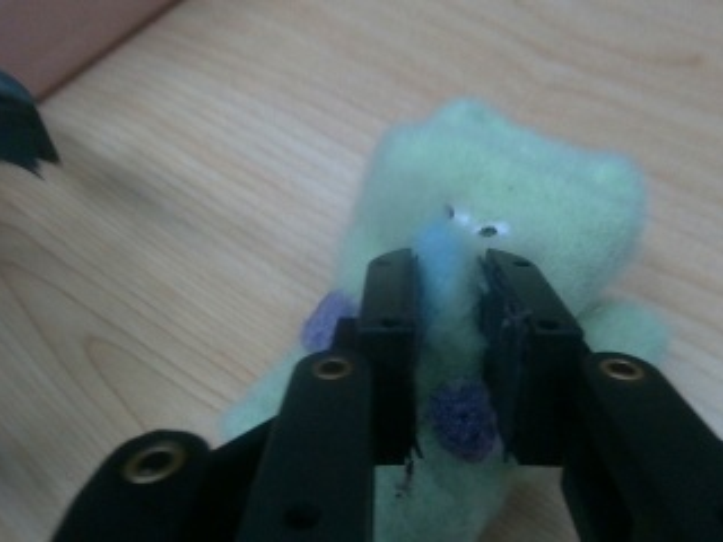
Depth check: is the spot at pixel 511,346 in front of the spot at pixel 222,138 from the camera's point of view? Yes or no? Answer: Yes
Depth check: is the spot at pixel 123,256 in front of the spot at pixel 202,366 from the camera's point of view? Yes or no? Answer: No
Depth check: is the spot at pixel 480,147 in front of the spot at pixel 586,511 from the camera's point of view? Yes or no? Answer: No
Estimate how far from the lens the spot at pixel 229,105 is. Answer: 20.8cm
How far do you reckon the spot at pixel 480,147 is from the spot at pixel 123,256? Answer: 13.4cm
